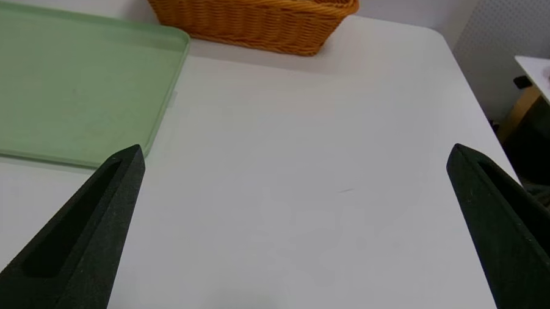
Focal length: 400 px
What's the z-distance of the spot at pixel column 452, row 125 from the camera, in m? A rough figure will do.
Roughly 0.50 m.
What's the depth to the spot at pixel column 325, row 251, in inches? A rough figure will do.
13 in or so.
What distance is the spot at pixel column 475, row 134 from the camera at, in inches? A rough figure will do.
20 in.
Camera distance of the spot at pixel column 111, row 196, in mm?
Maybe 90 mm.
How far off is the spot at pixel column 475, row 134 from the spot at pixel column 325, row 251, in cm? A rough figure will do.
Around 28 cm.
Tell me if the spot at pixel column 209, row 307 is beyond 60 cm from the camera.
no
